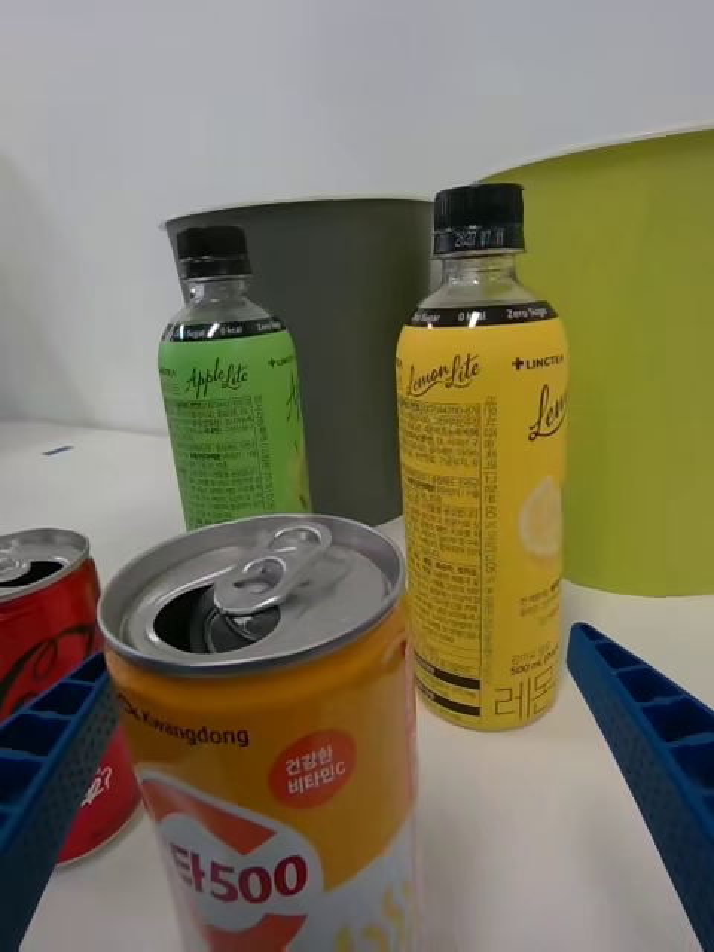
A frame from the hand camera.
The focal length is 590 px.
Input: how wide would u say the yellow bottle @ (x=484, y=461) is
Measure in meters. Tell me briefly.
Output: The yellow bottle @ (x=484, y=461) is approximately 0.06 m in width.
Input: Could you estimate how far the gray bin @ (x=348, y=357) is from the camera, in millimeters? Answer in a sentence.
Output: Relative to the camera, the gray bin @ (x=348, y=357) sits at a depth of 392 mm.
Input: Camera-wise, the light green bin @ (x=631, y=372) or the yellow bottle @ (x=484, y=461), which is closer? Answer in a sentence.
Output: Of the two, the light green bin @ (x=631, y=372) and the yellow bottle @ (x=484, y=461), the one nearest the camera is the yellow bottle.
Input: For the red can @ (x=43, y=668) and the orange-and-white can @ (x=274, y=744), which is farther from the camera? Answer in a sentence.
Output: Seen from the camera, of the red can @ (x=43, y=668) and the orange-and-white can @ (x=274, y=744) the further one is the red can.
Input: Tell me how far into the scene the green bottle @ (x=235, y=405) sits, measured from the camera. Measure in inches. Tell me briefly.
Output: The green bottle @ (x=235, y=405) sits 10 in from the camera.
